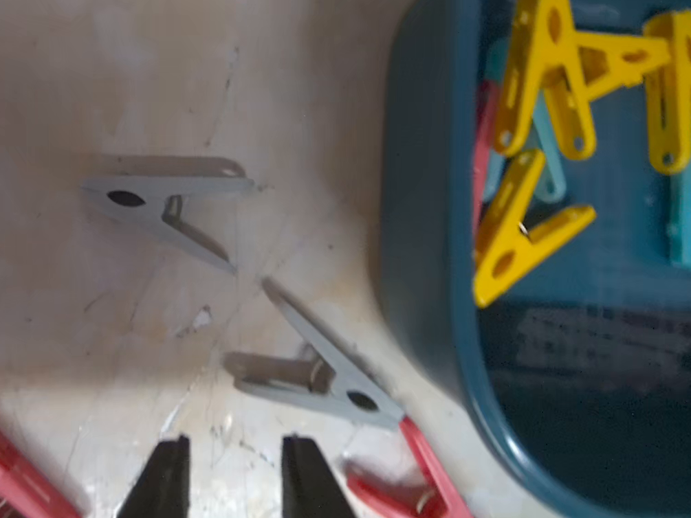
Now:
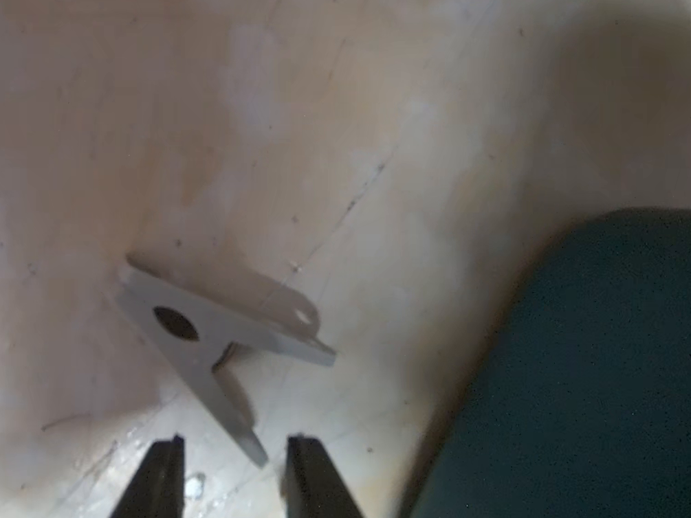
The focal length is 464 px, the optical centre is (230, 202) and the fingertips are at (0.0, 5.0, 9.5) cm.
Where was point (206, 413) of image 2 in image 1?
[188, 256]
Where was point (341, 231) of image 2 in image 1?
[228, 103]
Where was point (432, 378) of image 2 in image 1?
[355, 174]
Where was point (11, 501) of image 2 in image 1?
[84, 364]
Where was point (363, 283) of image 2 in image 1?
[263, 130]
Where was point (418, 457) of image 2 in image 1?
[371, 239]
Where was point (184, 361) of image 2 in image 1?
[147, 222]
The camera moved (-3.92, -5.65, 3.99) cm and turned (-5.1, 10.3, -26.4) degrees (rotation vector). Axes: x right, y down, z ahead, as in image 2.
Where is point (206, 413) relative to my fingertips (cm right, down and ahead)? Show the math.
Same point in image 1: (188, 256)
Lens distortion: small
Without the rotation = (188, 256) rotated by (5.1, -10.3, 26.4) degrees = (94, 173)
Shift in y = 173 - 413 = -240 px
Pixels from centre = 173 - 202 = -29 px
Depth = (focal length * move down - pixels from centre * move ahead) / shift = (464 * (-5.65) - (-29) * 3.99) / (-240) = (-2621.6 - (-115.71)) / (-240) = -2505.89 / (-240) = 10.4 cm
Right of the camera: about -0.5 cm
Down from the camera: about 4.4 cm
Offset = (right, down, depth) - fingertips = (-0.5, 4.4, 10.4) - (0.0, 5.0, 9.5) = (-0.5, -0.6, 0.9) cm
Between the fingers? maybe
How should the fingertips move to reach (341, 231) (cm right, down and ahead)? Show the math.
Same point in image 1: (228, 103)
Lens distortion: small
Without the rotation = (228, 103) rotated by (5.1, -10.3, 26.4) degrees = (201, 50)
Shift in y = 50 - 231 = -181 px
Pixels from centre = 50 - 202 = -152 px
Depth = (focal length * move down - pixels from centre * move ahead) / shift = (464 * (-5.65) - (-152) * 3.99) / (-181) = (-2621.6 - (-606.48)) / (-181) = -2015.12 / (-181) = 11.1 cm
Right of the camera = (x - centre x) * depth / focal length = (341 - 230) * 11.1 / 464 = 2.7 cm
Down from the camera = (y - centre y) * depth / focal length = (231 - 202) * 11.1 / 464 = 0.7 cm
Offset = (right, down, depth) - fingertips = (2.7, 0.7, 11.1) - (0.0, 5.0, 9.5) = (2.7, -4.3, 1.6) cm
Between the fingers? no
